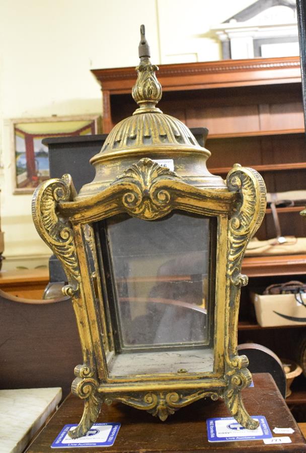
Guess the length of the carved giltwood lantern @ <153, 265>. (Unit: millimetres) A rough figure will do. 654 mm
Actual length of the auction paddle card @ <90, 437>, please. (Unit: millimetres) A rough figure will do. 106 mm
